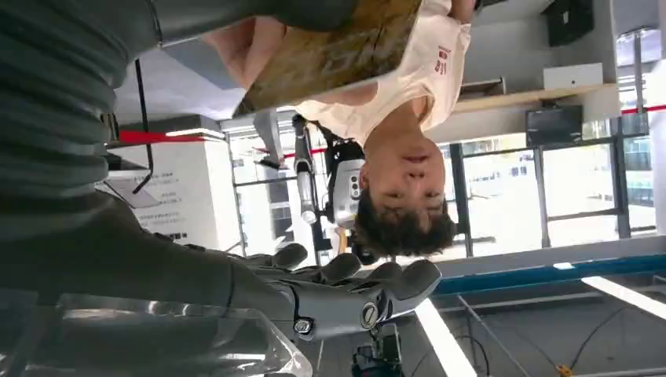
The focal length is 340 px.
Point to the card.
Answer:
[338,55]

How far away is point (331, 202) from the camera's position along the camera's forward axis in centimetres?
181.6

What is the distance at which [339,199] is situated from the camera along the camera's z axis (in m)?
1.78

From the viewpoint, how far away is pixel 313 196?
1829 mm

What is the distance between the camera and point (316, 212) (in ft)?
5.95
